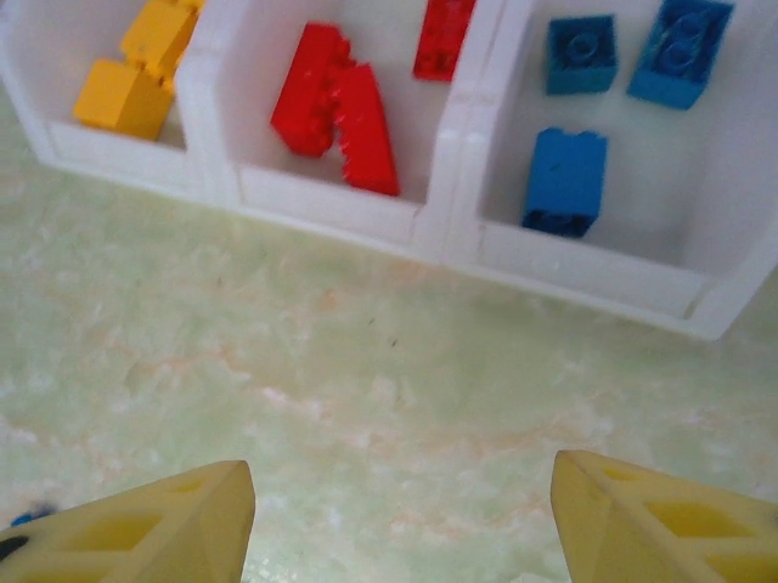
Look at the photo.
- As a diptych made by cutting this image in two, which panel shows the glossy blue studded brick located at [581, 61], right or left?
= right
- Which direction, left or right as seen in the image, should the glossy blue studded brick located at [581, 61] be nudged to get it closer to the red lego located at [300, 120]?
= left
